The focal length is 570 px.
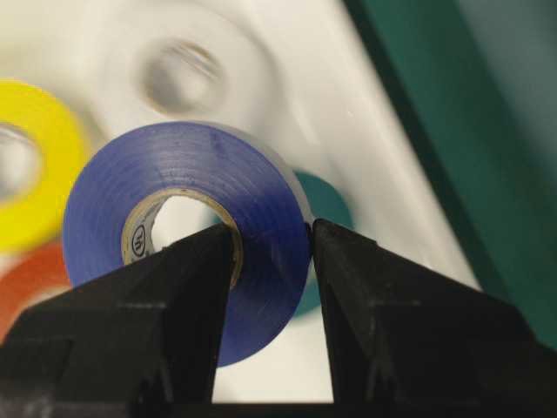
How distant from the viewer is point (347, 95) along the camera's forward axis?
0.827ft

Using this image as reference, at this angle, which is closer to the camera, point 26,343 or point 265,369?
point 26,343

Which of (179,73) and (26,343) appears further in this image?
(179,73)

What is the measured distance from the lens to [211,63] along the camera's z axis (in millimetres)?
274

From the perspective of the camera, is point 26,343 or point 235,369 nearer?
point 26,343

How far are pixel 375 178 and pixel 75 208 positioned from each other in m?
0.141

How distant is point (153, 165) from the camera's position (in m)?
0.153

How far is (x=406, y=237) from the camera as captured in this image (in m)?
0.251

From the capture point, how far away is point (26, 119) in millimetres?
235

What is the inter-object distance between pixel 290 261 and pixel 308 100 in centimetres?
13.4

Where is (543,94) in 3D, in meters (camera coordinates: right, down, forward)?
(0.147, -0.067, 0.308)

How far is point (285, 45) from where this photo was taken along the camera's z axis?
27.1 cm

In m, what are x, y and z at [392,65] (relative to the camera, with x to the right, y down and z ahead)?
(0.061, -0.078, 0.293)

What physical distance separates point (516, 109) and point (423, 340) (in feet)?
0.861

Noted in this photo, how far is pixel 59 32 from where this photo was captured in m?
0.257

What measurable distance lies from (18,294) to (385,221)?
0.158 metres

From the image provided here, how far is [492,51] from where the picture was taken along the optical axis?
30.6 cm

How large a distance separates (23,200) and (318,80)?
0.456 ft

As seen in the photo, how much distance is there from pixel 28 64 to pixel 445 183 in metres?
0.208

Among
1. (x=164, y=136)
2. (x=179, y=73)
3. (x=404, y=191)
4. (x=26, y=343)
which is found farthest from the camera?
(x=179, y=73)

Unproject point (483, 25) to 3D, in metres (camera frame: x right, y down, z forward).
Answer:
(0.113, -0.104, 0.307)

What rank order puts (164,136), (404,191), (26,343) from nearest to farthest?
(26,343) < (164,136) < (404,191)

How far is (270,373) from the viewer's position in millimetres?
257
